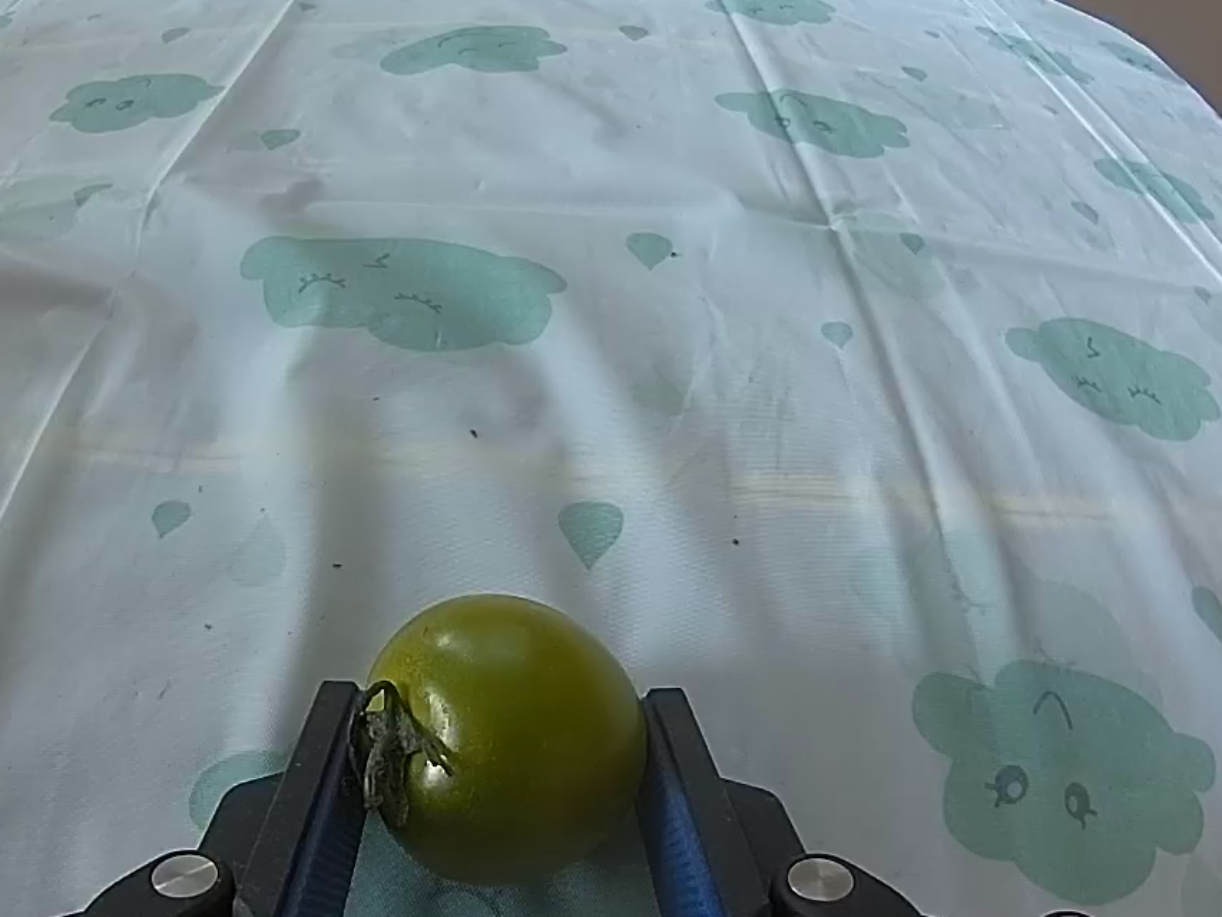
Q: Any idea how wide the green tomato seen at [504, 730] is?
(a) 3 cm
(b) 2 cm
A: (a)
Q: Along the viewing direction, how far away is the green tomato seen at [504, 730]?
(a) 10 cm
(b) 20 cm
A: (a)
